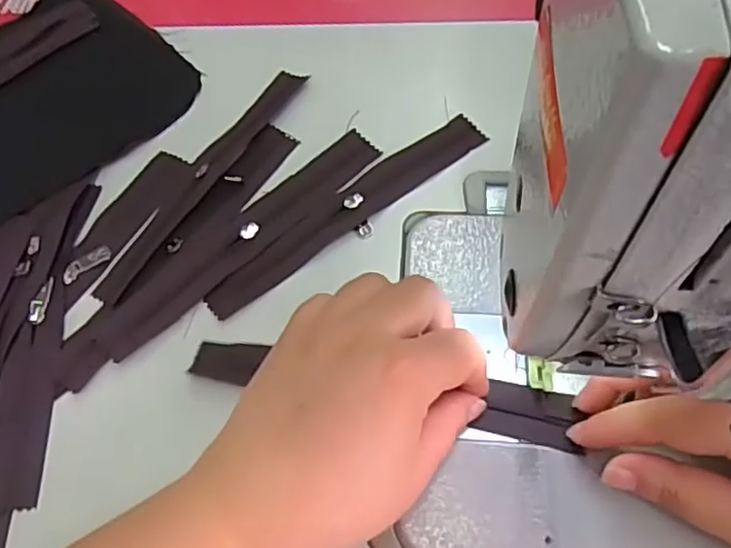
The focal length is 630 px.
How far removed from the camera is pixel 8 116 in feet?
1.358

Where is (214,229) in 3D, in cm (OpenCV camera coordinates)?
(-8.4, -2.5, 34.9)

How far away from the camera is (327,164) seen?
375 millimetres

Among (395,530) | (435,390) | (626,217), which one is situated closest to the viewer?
(626,217)

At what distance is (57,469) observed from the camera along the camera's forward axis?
0.965 ft

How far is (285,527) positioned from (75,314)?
0.186 metres

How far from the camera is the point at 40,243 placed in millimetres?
346

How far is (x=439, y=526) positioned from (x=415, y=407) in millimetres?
71

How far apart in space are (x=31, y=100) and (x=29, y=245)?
0.432ft

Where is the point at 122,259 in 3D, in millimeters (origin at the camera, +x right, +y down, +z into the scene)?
(-134, -8, 345)

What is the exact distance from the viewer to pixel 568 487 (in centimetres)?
27.6

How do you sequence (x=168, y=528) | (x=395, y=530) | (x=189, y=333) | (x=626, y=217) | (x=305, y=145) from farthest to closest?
(x=305, y=145)
(x=189, y=333)
(x=395, y=530)
(x=168, y=528)
(x=626, y=217)

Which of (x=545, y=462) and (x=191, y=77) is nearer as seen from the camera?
(x=545, y=462)

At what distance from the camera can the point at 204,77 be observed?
417 millimetres

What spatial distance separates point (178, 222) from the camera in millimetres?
352

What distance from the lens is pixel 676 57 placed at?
0.324 feet

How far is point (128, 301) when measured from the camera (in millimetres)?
330

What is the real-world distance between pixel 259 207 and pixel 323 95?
0.091 metres

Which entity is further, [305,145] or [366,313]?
[305,145]

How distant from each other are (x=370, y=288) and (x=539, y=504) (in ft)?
0.387

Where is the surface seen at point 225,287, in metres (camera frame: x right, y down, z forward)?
(-0.075, 0.007, 0.336)

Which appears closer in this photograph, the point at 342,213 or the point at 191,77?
the point at 342,213
